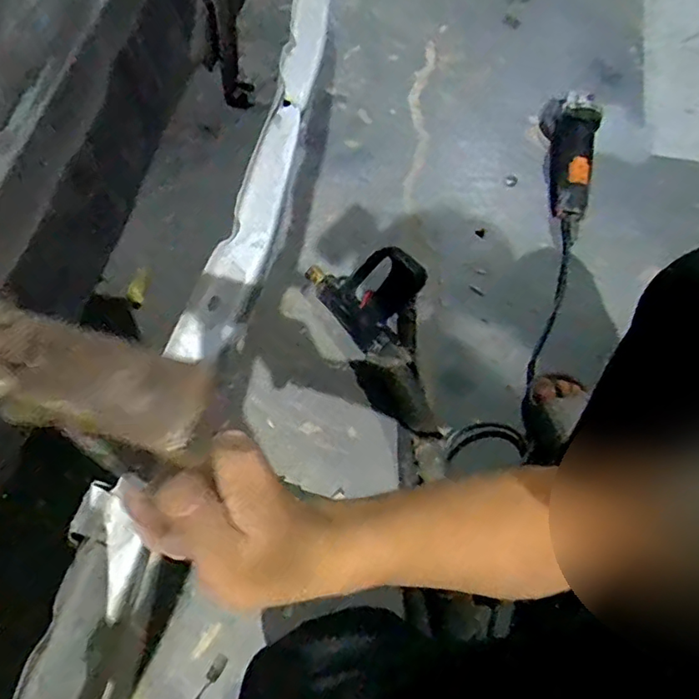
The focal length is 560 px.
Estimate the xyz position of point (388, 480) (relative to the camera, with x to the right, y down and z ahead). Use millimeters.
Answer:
(55, 185, 787)

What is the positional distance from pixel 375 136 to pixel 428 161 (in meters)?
0.111

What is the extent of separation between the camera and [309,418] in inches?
32.08

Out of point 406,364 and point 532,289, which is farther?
point 532,289

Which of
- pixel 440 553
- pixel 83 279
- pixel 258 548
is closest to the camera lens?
pixel 258 548

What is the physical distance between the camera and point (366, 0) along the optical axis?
3.475 ft

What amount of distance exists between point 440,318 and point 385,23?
596 mm

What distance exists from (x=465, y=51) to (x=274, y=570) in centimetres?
102.2

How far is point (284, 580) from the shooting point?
0.881 ft

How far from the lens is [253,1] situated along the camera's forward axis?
631 mm

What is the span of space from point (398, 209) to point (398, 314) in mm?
192

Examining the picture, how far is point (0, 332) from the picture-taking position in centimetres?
12.7

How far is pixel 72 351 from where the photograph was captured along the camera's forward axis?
0.415 ft

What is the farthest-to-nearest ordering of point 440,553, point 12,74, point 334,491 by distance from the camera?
point 334,491
point 440,553
point 12,74

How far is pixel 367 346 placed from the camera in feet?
2.736

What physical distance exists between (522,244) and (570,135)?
195 mm

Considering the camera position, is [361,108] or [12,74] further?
[361,108]

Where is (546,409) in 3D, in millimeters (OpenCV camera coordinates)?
(274, 83, 772)

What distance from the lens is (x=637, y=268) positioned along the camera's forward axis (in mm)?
898

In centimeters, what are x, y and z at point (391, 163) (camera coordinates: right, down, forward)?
(7.4, -33.0, 98.2)

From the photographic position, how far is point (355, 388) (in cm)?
82.9

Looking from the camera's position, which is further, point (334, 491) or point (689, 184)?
point (689, 184)

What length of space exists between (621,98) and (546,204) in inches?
12.35
